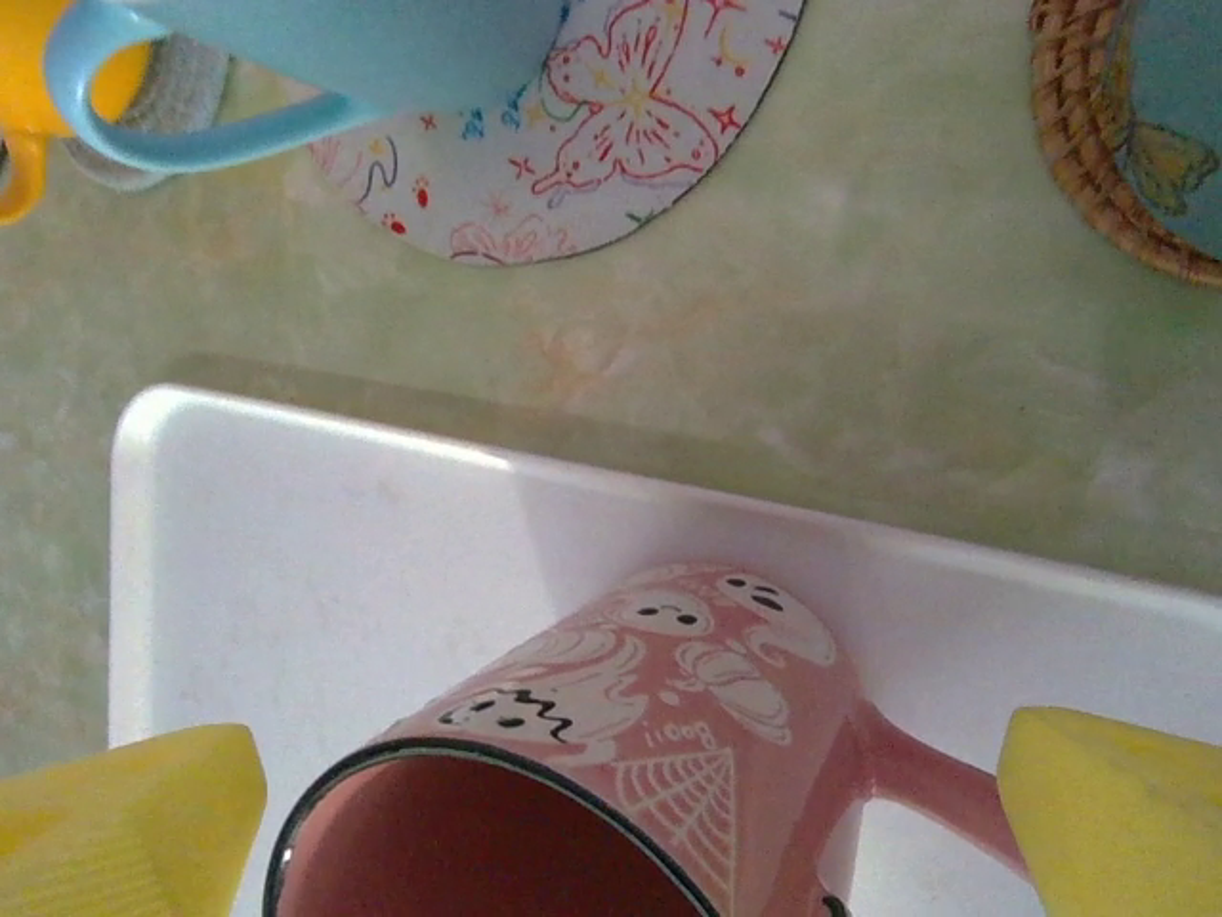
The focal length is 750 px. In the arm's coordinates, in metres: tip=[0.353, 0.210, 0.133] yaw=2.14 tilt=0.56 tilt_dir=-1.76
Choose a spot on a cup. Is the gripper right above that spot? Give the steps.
Cup: at (384, 58)
Spot straight below the gripper: (805, 568)
Offset right in the image: about -0.081 m
Offset up in the image: about 0.124 m
Image right, in the arm's axes = (cos(yaw), sin(yaw)) = (cos(2.14), sin(2.14)) = (-0.539, 0.842)
Image up, in the arm's axes = (-sin(yaw), cos(yaw)) = (-0.842, -0.539)
Move = offset right * image right + offset up * image up = -0.081 * (-0.539, 0.842) + 0.124 * (-0.842, -0.539) = (-0.061, -0.135) m
Goal = tip + move = (0.353, 0.210) + (-0.061, -0.135) = (0.292, 0.075) m
Distance to move = sqrt((-0.061)^2 + (-0.135)^2) = 0.148 m
Lined up (within 0.02 m)? 0.148 >= 0.02, so no
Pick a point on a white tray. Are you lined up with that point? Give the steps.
White tray: at (319, 568)
Spot straight below the gripper: (805, 568)
Offset right in the image: about -0.172 m
Offset up in the image: about -0.010 m
Image right, in the arm's axes = (cos(yaw), sin(yaw)) = (cos(2.14), sin(2.14)) = (-0.539, 0.842)
Image up, in the arm's axes = (-sin(yaw), cos(yaw)) = (-0.842, -0.539)
Move = offset right * image right + offset up * image up = -0.172 * (-0.539, 0.842) + (-0.010) * (-0.842, -0.539) = (0.101, -0.139) m
Goal = tip + move = (0.353, 0.210) + (0.101, -0.139) = (0.454, 0.071) m
Distance to move = sqrt(0.101^2 + (-0.139)^2) = 0.172 m
Lined up (within 0.02 m)? 0.172 >= 0.02, so no
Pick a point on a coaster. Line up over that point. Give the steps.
Coaster: at (646, 90)
Spot straight below the gripper: (805, 568)
Offset right in the image: about -0.041 m
Offset up in the image: about 0.129 m
Image right, in the arm's axes = (cos(yaw), sin(yaw)) = (cos(2.14), sin(2.14)) = (-0.539, 0.842)
Image up, in the arm's axes = (-sin(yaw), cos(yaw)) = (-0.842, -0.539)
Move = offset right * image right + offset up * image up = -0.041 * (-0.539, 0.842) + 0.129 * (-0.842, -0.539) = (-0.087, -0.104) m
Goal = tip + move = (0.353, 0.210) + (-0.087, -0.104) = (0.266, 0.106) m
Distance to move = sqrt((-0.087)^2 + (-0.104)^2) = 0.136 m
Lined up before moving (within 0.02 m)? 0.136 >= 0.02, so no
